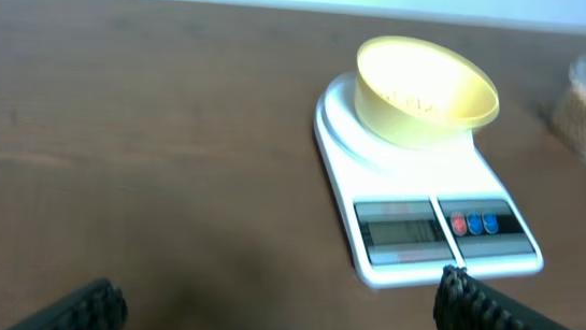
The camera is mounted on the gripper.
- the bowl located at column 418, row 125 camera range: 257 millimetres
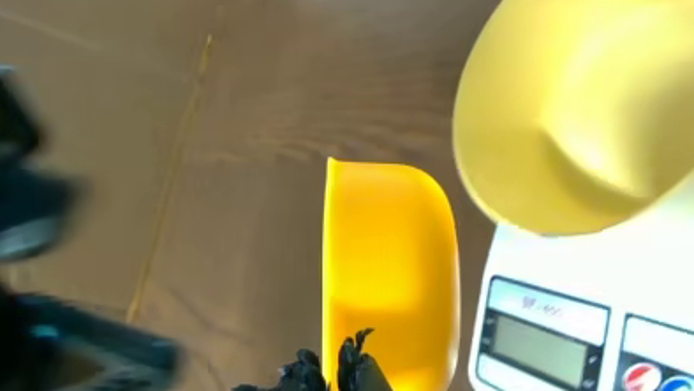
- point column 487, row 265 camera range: 302 millimetres
